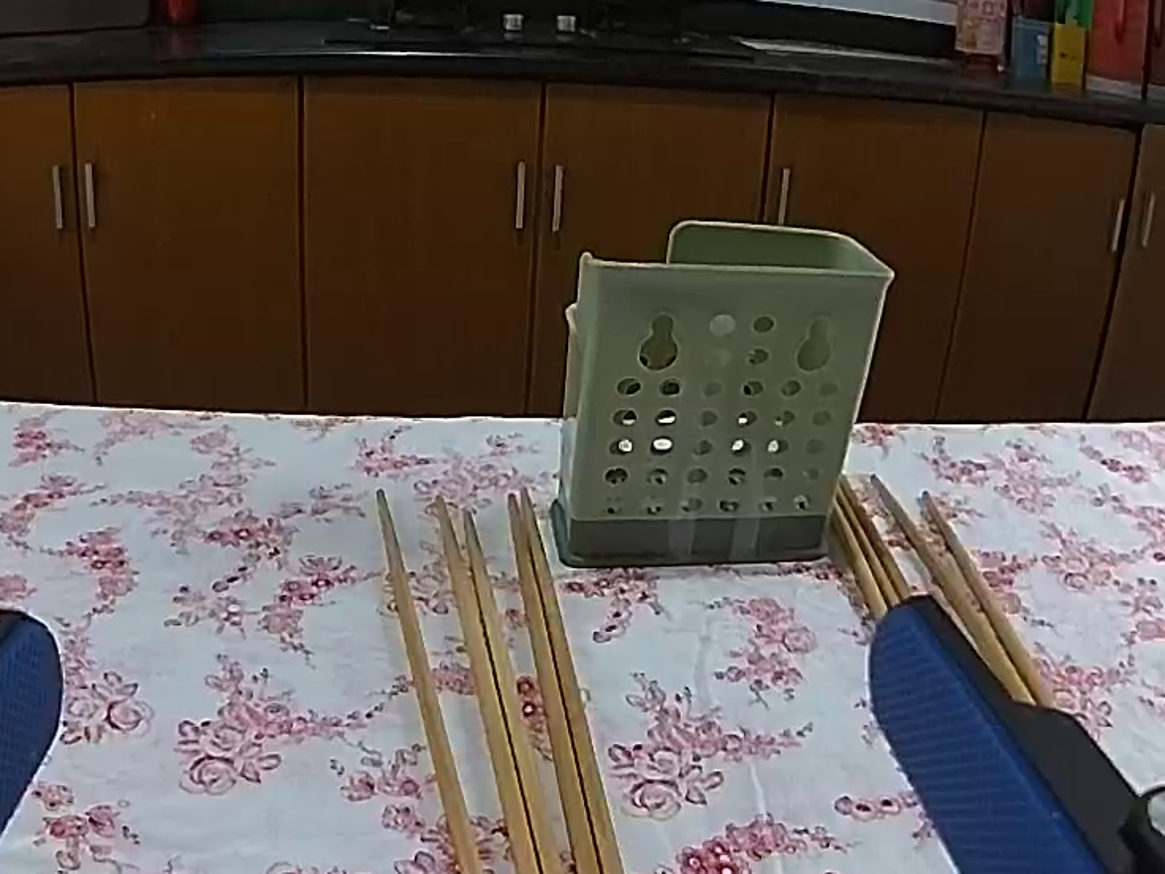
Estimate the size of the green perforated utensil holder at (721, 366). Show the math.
Physical size ≈ 15.4 cm
Opposite edges: (708, 561), (735, 224)
Apparent size = √((735 − 708)² + (561 − 224)²) = 338 px
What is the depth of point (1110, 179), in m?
1.556
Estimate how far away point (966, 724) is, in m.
0.085
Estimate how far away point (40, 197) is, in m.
1.507
